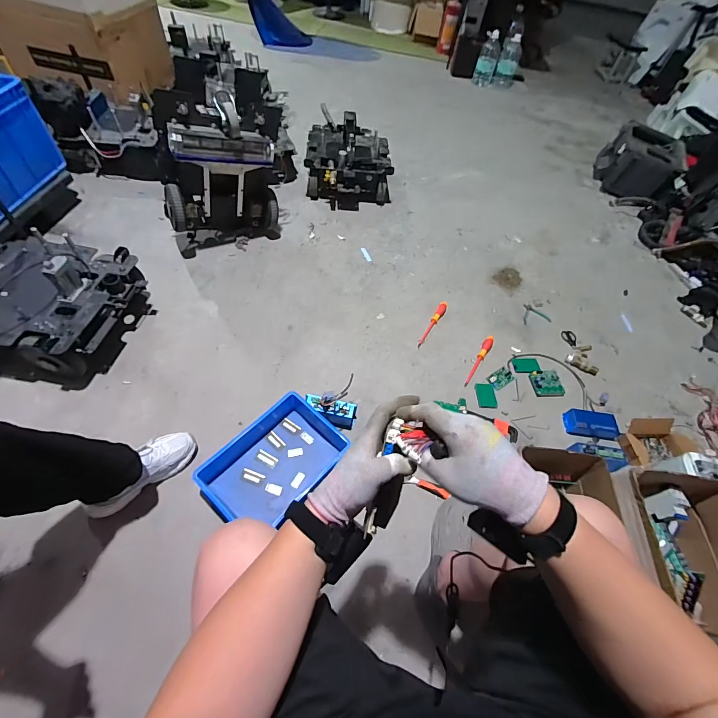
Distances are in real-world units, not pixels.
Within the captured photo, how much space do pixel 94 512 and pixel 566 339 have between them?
165.2 cm

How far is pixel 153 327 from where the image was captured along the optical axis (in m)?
1.257

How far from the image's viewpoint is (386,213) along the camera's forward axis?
1.763 meters

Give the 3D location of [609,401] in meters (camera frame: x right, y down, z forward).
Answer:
(0.910, 0.153, 1.257)

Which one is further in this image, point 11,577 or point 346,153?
point 346,153

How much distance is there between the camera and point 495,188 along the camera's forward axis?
6.397 feet

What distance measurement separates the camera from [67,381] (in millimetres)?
1068

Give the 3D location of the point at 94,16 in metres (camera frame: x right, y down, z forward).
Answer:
(-1.264, -1.640, 1.658)

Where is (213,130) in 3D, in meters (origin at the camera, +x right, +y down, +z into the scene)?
(-0.512, -0.803, 1.215)

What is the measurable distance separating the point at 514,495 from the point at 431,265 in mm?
1355

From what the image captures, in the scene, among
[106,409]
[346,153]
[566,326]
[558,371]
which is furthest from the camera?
[346,153]

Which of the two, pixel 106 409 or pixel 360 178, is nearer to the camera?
pixel 106 409

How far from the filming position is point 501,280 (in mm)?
1566

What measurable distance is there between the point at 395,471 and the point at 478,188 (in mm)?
2005

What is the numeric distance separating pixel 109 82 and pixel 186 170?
3.524ft

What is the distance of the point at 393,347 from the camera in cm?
130.3

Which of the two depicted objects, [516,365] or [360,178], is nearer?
[516,365]

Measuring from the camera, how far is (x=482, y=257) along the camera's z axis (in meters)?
1.631

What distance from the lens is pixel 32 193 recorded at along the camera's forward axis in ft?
4.551

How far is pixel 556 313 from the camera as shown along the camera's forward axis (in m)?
1.480

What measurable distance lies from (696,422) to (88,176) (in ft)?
9.185

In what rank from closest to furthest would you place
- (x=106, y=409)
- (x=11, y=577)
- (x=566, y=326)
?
(x=11, y=577) → (x=106, y=409) → (x=566, y=326)

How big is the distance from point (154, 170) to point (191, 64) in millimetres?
773
